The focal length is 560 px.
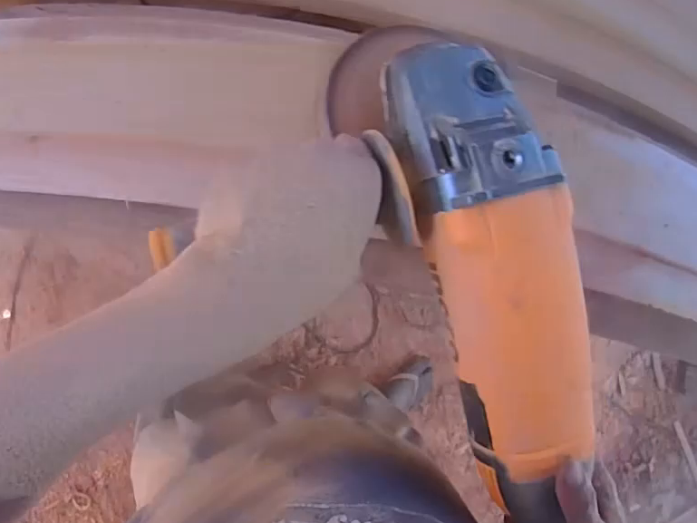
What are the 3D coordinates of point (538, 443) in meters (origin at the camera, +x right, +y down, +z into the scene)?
(0.117, 0.101, 0.305)

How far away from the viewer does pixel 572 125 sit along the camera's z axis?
0.447m

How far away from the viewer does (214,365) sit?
23.1 centimetres

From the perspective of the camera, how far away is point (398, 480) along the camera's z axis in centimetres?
35.3

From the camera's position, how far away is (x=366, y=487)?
1.077 ft

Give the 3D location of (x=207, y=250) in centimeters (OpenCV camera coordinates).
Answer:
(-6.3, -0.5, 24.8)

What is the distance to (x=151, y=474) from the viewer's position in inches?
18.21

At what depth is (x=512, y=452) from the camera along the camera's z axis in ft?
1.024

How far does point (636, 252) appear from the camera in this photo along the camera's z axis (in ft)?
1.496

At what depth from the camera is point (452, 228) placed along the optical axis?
0.973 feet

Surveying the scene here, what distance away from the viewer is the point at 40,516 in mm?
1148
